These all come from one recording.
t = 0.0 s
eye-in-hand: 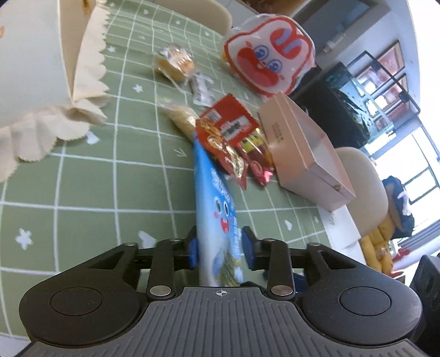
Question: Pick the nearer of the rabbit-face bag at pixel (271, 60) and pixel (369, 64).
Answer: the rabbit-face bag at pixel (271, 60)

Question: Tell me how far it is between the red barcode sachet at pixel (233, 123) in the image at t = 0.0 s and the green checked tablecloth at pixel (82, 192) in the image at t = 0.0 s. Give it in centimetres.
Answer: approx. 19.5 centimeters

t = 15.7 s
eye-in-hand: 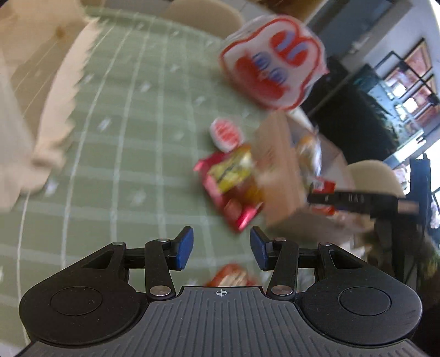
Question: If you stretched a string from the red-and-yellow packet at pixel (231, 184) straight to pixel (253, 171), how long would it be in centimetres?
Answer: approx. 5.6 centimeters

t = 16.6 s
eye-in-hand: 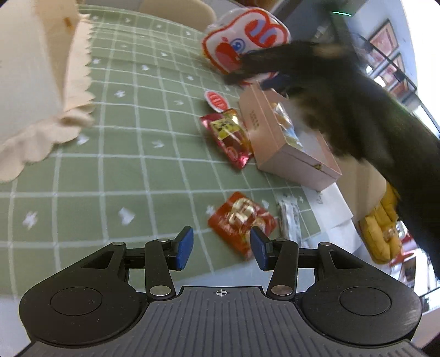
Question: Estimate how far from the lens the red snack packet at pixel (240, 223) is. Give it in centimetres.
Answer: approx. 23.7 centimeters

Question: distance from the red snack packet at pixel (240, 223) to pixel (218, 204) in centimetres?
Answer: approx. 3.8 centimeters

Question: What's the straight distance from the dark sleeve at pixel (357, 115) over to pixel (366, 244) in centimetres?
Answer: approx. 191.2 centimeters

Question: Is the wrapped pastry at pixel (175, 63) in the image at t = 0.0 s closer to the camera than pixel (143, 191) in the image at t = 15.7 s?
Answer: no

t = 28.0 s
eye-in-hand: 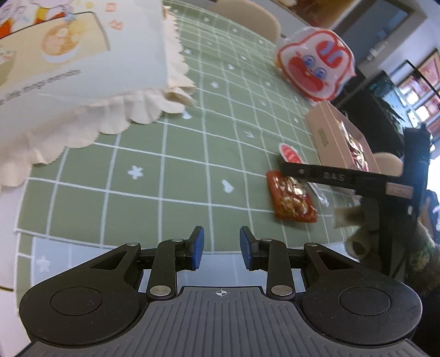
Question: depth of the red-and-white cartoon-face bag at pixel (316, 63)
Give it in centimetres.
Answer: approx. 44.2 centimeters

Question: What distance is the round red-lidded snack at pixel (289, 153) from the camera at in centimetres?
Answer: approx. 28.3 centimeters

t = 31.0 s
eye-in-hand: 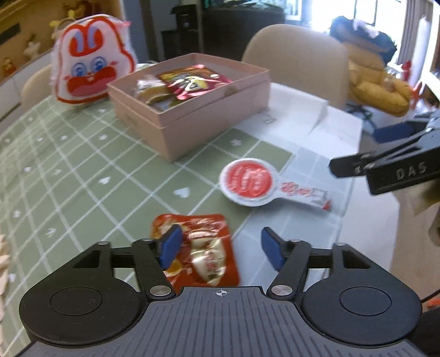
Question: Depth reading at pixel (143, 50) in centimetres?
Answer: approx. 256.2 centimeters

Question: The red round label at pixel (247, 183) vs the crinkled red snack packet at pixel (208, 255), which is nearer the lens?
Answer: the crinkled red snack packet

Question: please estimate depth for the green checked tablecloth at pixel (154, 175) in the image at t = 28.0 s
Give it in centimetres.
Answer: approx. 19.1 centimeters

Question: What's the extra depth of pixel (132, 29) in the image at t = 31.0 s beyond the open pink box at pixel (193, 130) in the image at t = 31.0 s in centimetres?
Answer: approx. 204.4 centimeters

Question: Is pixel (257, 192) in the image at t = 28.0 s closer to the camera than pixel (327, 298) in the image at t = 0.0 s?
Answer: no

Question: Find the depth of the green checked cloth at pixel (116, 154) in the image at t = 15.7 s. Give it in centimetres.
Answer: approx. 21.3 centimeters

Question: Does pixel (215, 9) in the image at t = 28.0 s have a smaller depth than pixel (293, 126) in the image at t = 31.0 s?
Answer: no

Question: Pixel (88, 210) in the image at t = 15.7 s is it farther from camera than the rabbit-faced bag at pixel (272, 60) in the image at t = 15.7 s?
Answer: no

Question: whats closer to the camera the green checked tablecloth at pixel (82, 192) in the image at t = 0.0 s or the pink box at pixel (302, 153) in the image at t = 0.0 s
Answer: the green checked tablecloth

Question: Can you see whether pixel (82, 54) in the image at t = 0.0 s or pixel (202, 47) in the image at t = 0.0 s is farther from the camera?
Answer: pixel (202, 47) in the image at t = 0.0 s

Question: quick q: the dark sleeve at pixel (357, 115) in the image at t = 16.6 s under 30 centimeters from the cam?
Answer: yes

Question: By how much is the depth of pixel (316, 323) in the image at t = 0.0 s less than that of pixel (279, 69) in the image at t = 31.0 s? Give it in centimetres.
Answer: 57.0 centimeters

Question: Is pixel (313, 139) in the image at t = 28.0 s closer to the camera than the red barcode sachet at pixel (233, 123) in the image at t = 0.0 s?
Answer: no

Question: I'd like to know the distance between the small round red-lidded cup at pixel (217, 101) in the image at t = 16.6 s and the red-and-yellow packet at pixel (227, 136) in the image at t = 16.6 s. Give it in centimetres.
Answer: approx. 9.7 centimeters

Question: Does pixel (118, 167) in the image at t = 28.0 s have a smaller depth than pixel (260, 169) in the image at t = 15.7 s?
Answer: yes

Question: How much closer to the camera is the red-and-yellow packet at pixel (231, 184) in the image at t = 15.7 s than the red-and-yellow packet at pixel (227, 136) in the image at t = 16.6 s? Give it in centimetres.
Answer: 5.8 centimeters

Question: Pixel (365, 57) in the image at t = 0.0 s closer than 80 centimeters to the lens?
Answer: no

